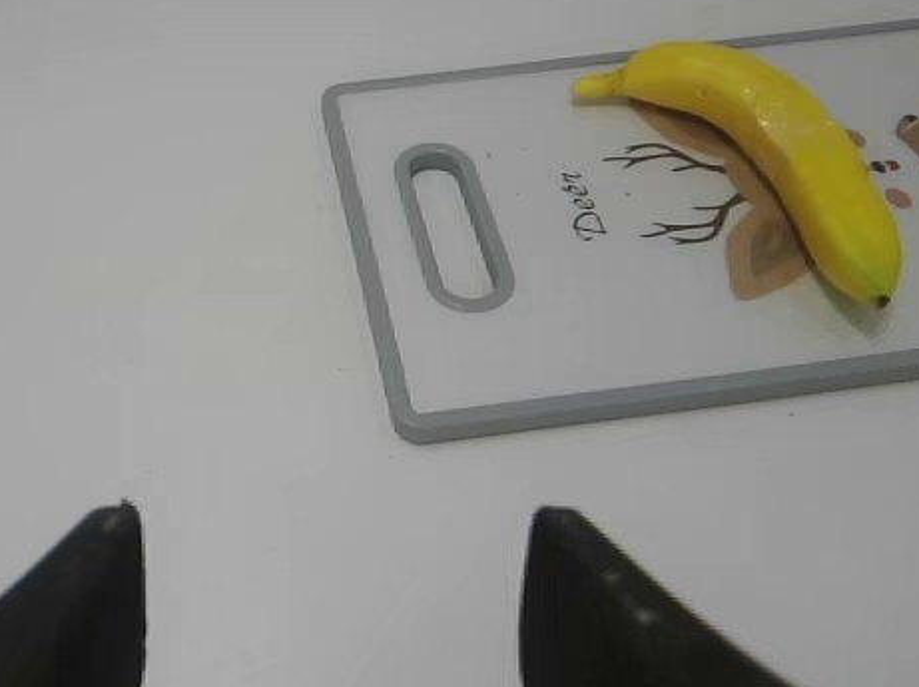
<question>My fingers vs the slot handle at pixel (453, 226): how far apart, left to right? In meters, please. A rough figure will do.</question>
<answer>right 0.06 m</answer>
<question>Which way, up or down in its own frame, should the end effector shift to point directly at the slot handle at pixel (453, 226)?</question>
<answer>down</answer>
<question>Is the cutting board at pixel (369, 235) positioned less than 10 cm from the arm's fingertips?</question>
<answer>no</answer>
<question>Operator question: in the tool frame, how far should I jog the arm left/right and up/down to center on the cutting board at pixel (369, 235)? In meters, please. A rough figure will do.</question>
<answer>right 0.02 m, then down 0.05 m</answer>
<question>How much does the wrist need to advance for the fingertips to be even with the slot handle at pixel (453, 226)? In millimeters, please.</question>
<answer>355 mm</answer>
